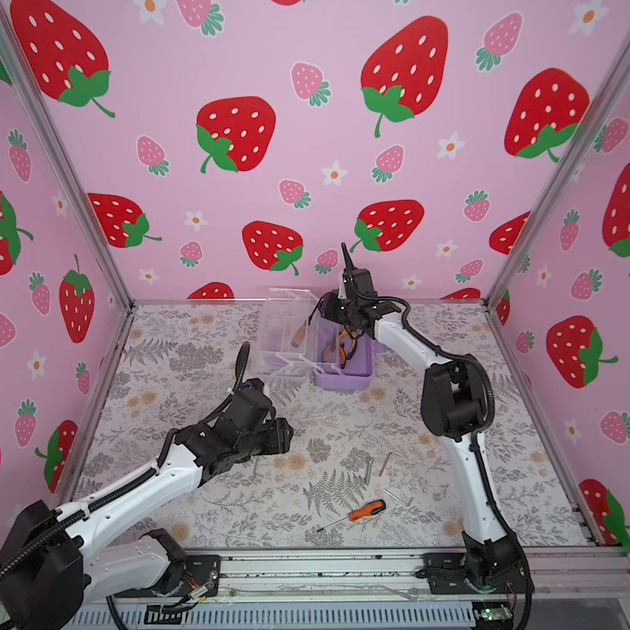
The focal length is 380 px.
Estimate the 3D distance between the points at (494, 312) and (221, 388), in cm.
92.9
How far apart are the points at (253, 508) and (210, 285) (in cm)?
69.2
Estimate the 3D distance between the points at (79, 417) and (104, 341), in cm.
25.2
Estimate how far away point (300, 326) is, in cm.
105.0
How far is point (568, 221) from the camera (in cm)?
94.0
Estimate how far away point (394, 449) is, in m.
0.93
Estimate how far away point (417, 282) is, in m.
1.23
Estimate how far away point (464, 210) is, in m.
1.04
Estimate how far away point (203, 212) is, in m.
1.04
